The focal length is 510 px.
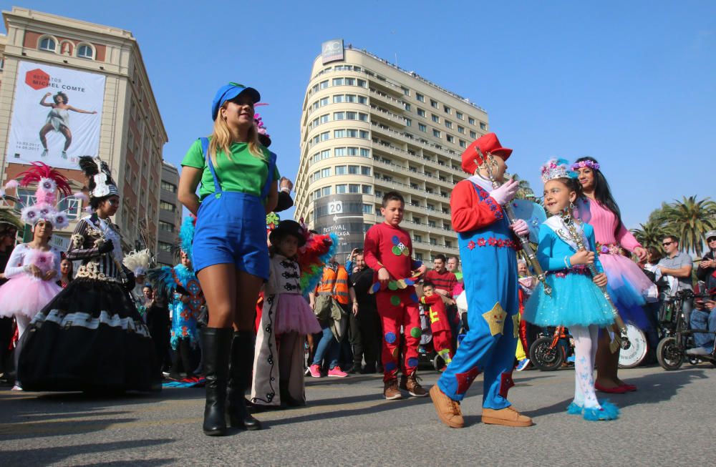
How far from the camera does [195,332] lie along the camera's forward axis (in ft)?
20.4

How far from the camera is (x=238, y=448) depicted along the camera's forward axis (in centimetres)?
235

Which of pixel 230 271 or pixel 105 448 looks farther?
pixel 230 271

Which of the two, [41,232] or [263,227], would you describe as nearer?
[263,227]

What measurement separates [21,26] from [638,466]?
1948 inches

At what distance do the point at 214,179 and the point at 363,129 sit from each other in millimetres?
68618

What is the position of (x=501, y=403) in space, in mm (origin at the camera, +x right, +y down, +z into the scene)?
(882, 1047, 3141)

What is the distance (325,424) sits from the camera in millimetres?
3020

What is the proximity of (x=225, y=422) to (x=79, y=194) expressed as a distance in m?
3.92

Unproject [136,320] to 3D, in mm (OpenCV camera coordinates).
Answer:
(-2081, 814, 4801)

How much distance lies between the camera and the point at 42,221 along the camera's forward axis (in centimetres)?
623

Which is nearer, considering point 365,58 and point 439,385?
point 439,385

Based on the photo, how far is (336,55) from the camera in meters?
72.6

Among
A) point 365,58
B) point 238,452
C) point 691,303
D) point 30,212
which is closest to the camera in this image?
point 238,452

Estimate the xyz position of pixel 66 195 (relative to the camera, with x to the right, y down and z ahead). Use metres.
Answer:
(-4.07, -0.53, 7.14)

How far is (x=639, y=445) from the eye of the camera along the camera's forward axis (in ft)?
8.08

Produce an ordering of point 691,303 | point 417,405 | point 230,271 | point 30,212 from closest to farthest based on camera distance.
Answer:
point 230,271 → point 417,405 → point 30,212 → point 691,303

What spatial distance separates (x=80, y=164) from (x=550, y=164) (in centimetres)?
455

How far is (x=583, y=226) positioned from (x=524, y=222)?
822 millimetres

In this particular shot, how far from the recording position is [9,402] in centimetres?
417

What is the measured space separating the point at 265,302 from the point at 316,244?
87 cm

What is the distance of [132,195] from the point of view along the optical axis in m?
45.3

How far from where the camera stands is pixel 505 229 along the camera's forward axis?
136 inches
